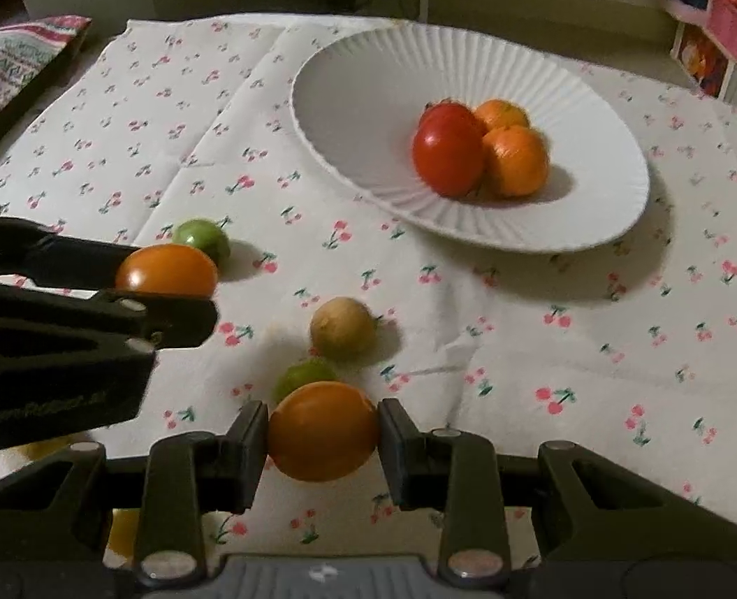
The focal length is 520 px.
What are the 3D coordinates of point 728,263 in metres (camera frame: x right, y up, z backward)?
(0.217, 0.021, -0.257)

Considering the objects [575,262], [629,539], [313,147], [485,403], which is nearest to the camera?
[629,539]

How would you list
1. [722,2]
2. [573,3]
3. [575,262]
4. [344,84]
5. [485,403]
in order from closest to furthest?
[485,403]
[575,262]
[344,84]
[722,2]
[573,3]

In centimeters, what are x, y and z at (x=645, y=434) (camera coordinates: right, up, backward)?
(12.3, -5.9, -20.0)

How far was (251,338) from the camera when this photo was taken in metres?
0.237

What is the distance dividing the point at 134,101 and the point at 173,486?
389 millimetres

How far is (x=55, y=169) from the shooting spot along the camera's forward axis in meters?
0.326

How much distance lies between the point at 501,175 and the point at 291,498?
187 mm

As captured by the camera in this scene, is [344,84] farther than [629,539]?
Yes

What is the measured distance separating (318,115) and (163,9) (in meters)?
0.332

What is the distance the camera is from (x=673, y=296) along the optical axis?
24.4 centimetres

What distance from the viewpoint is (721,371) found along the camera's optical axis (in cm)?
21.5

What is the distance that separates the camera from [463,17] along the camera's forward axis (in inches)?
45.94

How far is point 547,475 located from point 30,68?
20.28 inches

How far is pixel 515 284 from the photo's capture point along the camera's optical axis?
254 millimetres

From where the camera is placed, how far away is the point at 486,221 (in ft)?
0.786

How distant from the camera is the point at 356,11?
114.5 cm

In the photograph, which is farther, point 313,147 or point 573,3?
point 573,3

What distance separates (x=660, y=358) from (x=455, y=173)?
0.137 meters

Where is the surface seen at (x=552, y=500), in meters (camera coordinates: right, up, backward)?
(0.031, -0.033, -0.078)

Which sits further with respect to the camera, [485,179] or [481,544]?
[485,179]

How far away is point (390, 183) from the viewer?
0.830 ft

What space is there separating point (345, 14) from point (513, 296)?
112.7 centimetres
